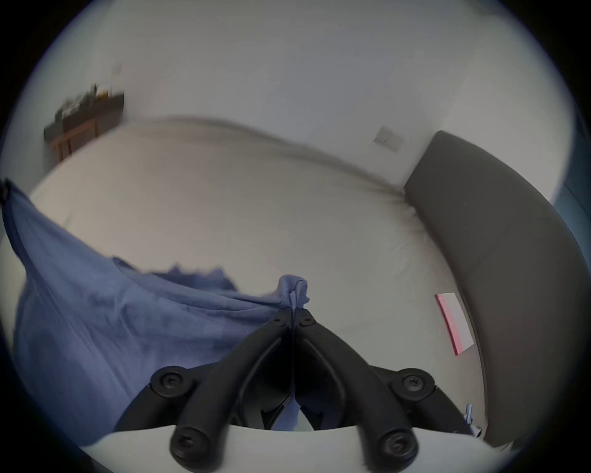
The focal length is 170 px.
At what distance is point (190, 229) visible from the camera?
12.46 inches

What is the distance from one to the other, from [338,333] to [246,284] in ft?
0.59

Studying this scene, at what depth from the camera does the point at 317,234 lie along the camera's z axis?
42.6cm

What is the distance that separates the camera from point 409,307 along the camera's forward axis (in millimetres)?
351

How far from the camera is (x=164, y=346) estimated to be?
15.8 centimetres

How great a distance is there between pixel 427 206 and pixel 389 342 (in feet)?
2.61

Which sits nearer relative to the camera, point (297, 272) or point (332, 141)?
point (297, 272)

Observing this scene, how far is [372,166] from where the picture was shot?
986 millimetres

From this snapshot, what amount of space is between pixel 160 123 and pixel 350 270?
1.24 m

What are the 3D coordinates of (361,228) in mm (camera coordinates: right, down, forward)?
(202, -24, 510)

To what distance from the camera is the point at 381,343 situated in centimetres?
27.0

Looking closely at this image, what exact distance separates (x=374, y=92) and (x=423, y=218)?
74.3cm

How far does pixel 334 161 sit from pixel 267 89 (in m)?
0.57

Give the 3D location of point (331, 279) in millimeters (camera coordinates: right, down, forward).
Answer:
(73, 87, 346)

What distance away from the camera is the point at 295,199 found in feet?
1.65

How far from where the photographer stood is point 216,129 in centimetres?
74.5

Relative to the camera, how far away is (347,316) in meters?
0.30

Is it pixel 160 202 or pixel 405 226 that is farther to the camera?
pixel 405 226

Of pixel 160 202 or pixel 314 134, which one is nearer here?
pixel 160 202

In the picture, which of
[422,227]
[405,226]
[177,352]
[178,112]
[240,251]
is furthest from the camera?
[178,112]

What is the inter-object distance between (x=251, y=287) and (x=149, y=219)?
0.898 feet

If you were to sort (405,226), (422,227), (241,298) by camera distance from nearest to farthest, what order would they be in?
(241,298), (405,226), (422,227)

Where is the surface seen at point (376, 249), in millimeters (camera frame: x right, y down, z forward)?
(231, 37, 464)
